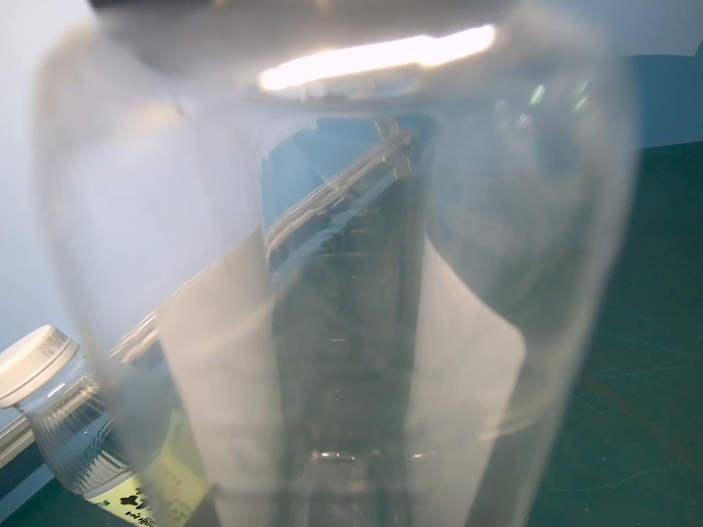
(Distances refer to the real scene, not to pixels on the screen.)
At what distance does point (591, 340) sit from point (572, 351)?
16 mm

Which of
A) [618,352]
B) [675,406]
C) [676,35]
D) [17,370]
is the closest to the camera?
[17,370]

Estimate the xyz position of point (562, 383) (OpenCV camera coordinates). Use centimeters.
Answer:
(15.9, 8.5, 22.4)

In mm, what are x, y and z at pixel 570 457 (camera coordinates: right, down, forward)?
(139, 115, 184)

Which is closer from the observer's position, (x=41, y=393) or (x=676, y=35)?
(x=41, y=393)

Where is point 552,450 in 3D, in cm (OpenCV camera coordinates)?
(13.1, 11.4, 19.0)

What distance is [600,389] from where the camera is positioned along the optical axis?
0.208 metres

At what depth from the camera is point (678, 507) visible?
0.500 feet

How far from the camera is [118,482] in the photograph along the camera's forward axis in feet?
0.451

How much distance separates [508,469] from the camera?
19.4 centimetres

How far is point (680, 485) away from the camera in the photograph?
0.520 feet

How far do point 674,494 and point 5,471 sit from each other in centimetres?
65.0

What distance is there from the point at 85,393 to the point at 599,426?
306mm

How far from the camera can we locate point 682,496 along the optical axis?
6.12 inches

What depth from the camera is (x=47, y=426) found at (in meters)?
0.128

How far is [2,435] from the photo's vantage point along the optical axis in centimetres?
33.7

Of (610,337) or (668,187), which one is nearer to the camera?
(610,337)

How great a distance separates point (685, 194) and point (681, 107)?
0.135m

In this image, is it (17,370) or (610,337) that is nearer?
(17,370)

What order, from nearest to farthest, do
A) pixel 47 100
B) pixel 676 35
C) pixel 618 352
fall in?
pixel 618 352 → pixel 47 100 → pixel 676 35

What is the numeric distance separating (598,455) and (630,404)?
0.041 metres

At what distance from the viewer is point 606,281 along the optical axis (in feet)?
0.892

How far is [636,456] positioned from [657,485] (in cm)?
1.5
